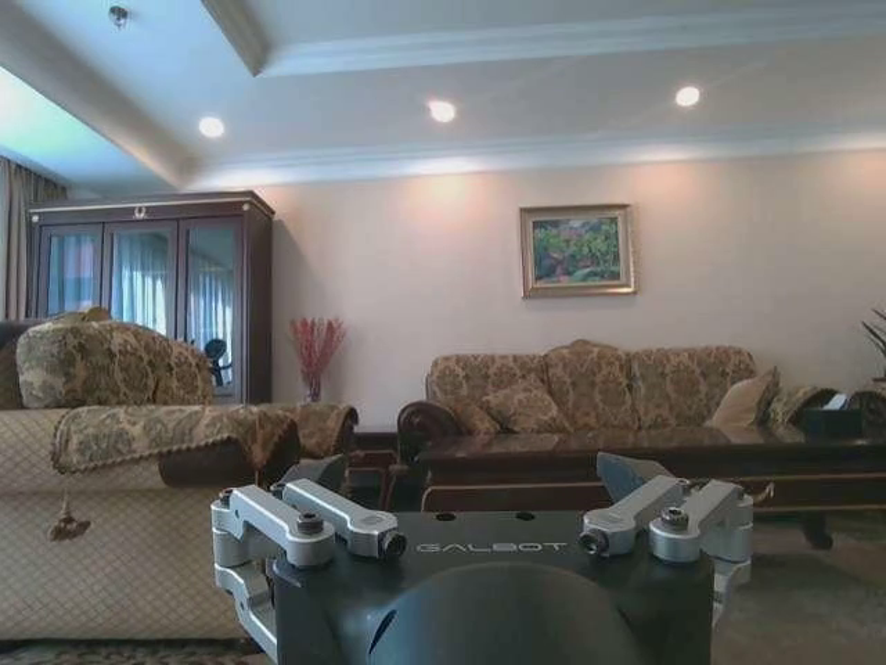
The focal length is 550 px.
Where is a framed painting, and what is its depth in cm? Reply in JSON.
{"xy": [579, 251], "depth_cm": 381.5}
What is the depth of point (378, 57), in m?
2.976
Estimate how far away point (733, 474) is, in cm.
162.5
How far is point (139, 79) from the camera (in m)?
3.043
